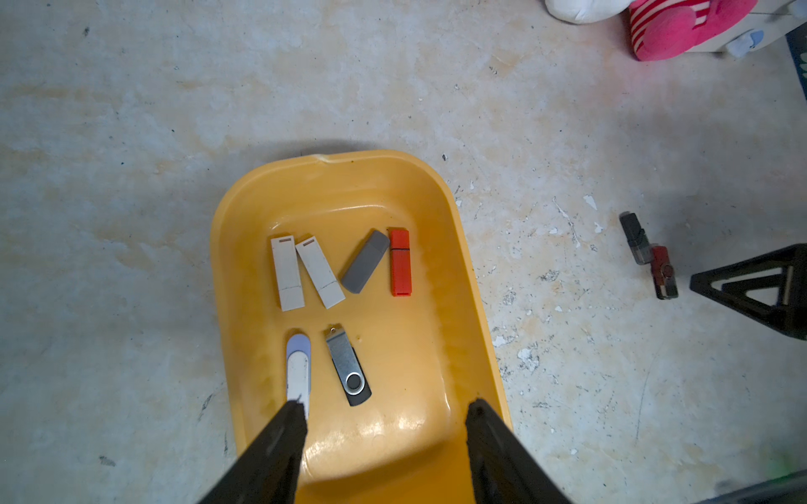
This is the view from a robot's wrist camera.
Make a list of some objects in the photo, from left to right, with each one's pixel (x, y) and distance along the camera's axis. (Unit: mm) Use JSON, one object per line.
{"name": "white USB flash drive", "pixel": [288, 277], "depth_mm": 226}
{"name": "white USB flash drive", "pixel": [298, 347], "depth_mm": 220}
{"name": "white USB flash drive", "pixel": [329, 290], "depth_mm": 230}
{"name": "gray USB flash drive", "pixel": [360, 271], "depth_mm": 238}
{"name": "red USB flash drive", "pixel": [401, 286], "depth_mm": 243}
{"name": "yellow plastic tray", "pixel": [424, 356], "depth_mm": 243}
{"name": "pink plush toy", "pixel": [660, 29], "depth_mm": 334}

